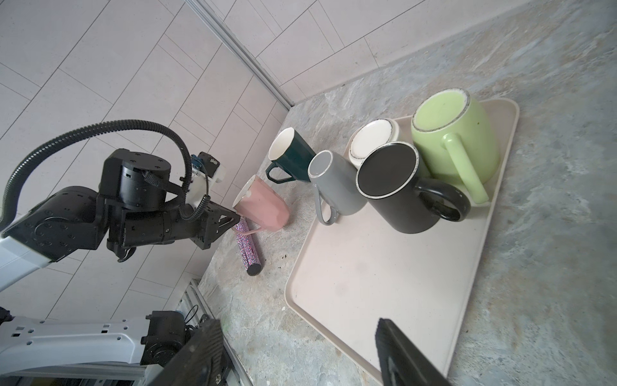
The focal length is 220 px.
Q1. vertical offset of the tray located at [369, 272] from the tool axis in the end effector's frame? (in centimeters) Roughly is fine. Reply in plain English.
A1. In the gripper's frame, the vertical correction needed to align with the tray located at [369, 272] is 14 cm down.

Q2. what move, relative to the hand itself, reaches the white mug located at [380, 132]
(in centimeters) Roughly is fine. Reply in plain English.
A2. Seen from the gripper's frame, the fingertips reach the white mug located at [380, 132] by moving 13 cm to the right, 4 cm up and 28 cm forward.

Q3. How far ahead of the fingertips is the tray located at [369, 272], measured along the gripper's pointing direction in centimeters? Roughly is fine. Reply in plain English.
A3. To be level with the tray, the gripper must still advance 19 cm.

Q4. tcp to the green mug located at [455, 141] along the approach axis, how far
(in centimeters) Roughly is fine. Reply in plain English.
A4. The axial distance from the jaws to the green mug located at [455, 141] is 17 cm.

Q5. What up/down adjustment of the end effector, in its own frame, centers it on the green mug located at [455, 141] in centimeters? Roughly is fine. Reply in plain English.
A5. Seen from the wrist camera, the green mug located at [455, 141] sits off the gripper axis vertically, at 4 cm up.

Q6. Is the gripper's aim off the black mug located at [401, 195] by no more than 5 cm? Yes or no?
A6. no

